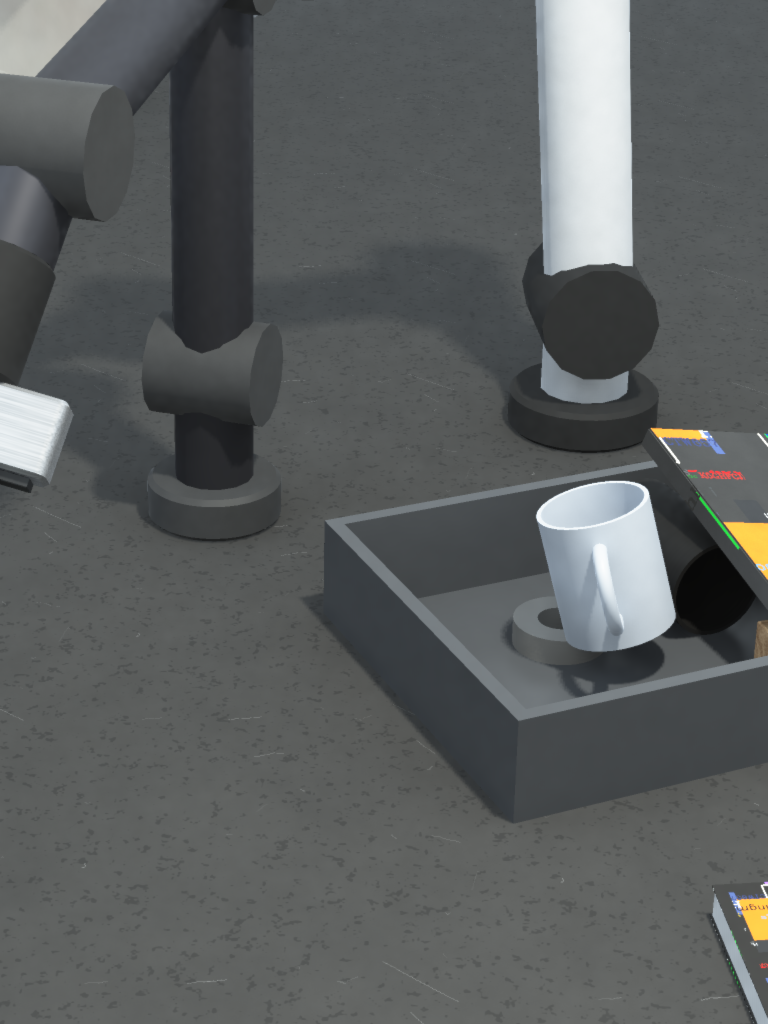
The z-distance from the camera to the spot at pixel (652, 592) is 1.7 m.
Measured in 3D, the distance from the spot at pixel (196, 32) to the mug seen at (606, 566) is 0.4 m.
Checking the spot at pixel (165, 93) against the spot at pixel (196, 32), the one with less depth is the spot at pixel (196, 32).
When the spot at pixel (692, 970) and the spot at pixel (487, 636) are compared by camera distance, the farther is the spot at pixel (487, 636).
With the mug seen at (606, 566) set to zero depth, the spot at pixel (436, 79) sits at 1.4 m.
The camera sees the spot at pixel (520, 499) at a depth of 1.8 m.
A straight line from the spot at pixel (487, 636) to the spot at pixel (436, 79) would be 1.4 m long.
Measured point to point, the spot at pixel (692, 970) and the spot at pixel (165, 93) are 1.8 m apart.
